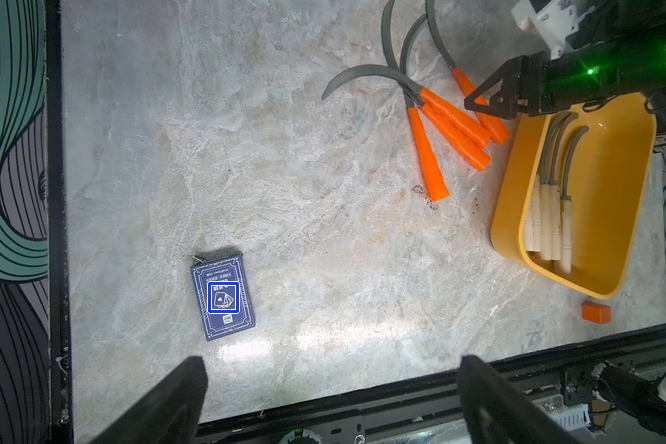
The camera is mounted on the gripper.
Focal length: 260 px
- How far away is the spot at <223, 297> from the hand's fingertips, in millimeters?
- 269 mm
